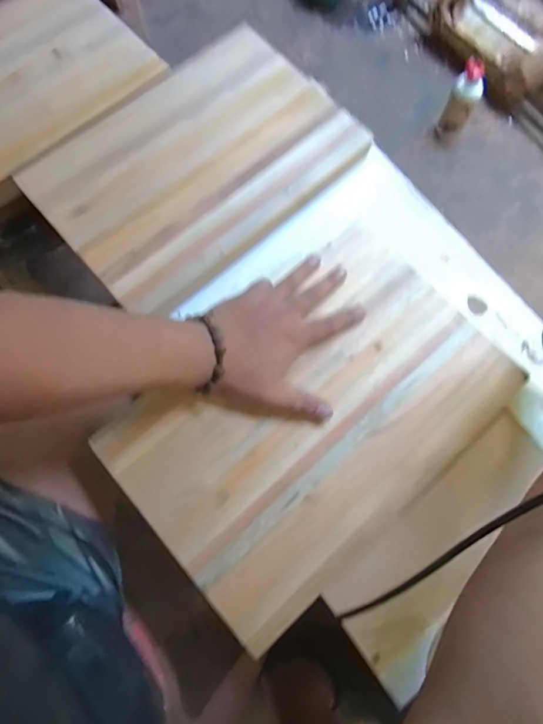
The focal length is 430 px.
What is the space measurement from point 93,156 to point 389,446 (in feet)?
1.632

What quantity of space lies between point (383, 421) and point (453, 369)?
0.095 m

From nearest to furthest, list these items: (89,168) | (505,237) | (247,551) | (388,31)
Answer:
(247,551) < (89,168) < (505,237) < (388,31)

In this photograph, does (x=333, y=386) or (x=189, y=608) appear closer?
(x=333, y=386)

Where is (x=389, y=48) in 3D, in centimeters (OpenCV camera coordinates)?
(36.8, -97.3, 133.3)

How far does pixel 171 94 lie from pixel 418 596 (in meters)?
0.658

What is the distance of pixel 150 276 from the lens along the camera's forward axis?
496mm

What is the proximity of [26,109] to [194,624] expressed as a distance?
0.936 meters

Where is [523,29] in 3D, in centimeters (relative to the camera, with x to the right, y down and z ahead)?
(72.6, -95.8, 123.7)

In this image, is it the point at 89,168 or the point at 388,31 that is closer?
the point at 89,168

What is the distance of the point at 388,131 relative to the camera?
1.256 meters

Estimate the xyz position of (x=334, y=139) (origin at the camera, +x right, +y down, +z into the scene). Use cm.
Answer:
(8.1, -28.5, 54.9)

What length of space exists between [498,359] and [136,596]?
0.778 meters

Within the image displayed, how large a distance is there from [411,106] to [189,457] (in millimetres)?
1292

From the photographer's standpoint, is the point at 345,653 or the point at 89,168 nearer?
the point at 89,168

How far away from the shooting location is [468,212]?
3.780 ft

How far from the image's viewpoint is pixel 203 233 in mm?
511

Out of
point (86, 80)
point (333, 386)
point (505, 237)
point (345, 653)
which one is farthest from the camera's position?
point (505, 237)

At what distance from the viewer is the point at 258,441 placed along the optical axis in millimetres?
422

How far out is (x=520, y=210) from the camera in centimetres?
115.9

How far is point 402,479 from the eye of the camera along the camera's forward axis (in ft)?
1.354

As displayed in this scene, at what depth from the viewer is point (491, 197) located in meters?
1.166

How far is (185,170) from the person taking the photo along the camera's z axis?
531mm
